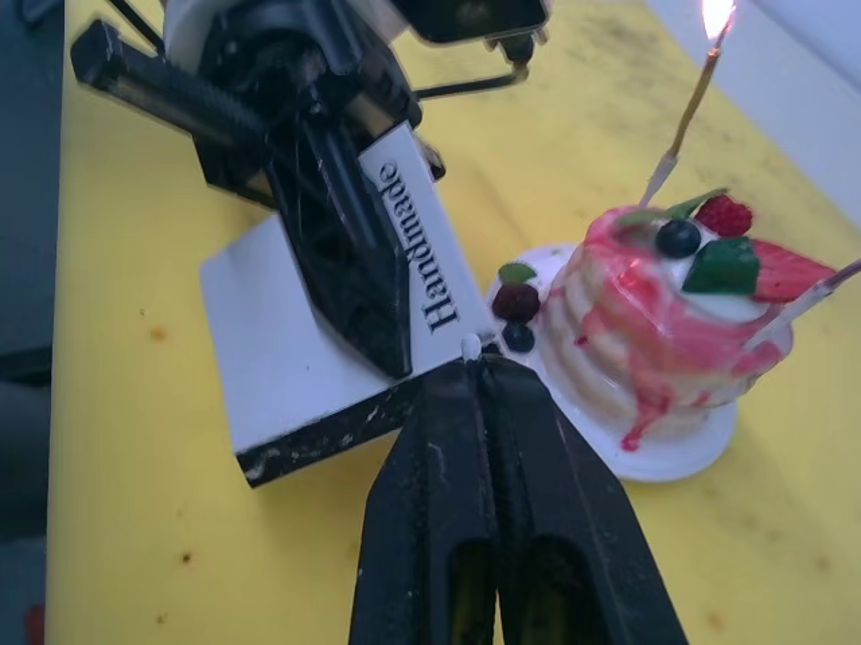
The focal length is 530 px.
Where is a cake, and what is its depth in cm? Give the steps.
Pixel: (655, 305)
Opposite edges: (593, 416), (748, 210)
Apparent span = √((748 − 593)² + (416 − 210)²) = 258 px
Actual span ≈ 9.4 cm
Depth = focal length × actual span ÷ apparent span = 530 × 9.4 ÷ 258 = 19.3 cm
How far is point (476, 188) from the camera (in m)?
0.29
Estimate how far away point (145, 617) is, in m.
0.15
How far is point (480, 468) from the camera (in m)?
0.07
